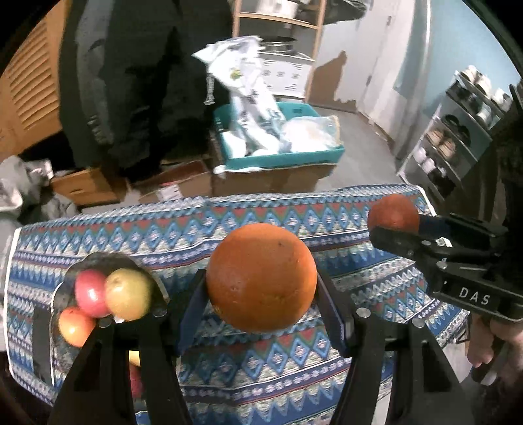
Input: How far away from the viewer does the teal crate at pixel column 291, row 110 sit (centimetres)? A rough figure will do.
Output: Around 64 cm.
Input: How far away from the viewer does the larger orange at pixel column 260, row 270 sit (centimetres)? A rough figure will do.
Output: Around 9 cm.
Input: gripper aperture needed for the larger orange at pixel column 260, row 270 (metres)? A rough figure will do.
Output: Around 0.06 m.
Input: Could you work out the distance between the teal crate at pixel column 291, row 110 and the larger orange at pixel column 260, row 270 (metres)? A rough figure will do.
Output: Around 0.70 m.
